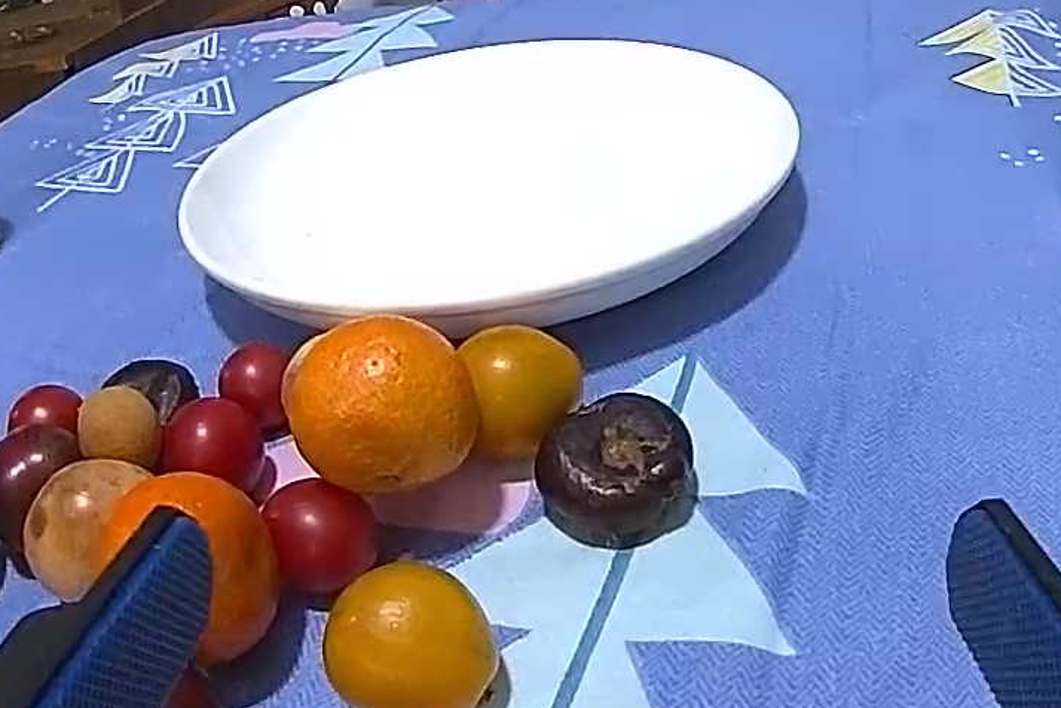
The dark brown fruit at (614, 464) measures 4.0 centimetres across.
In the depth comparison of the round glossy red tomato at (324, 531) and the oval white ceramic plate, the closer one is the round glossy red tomato.
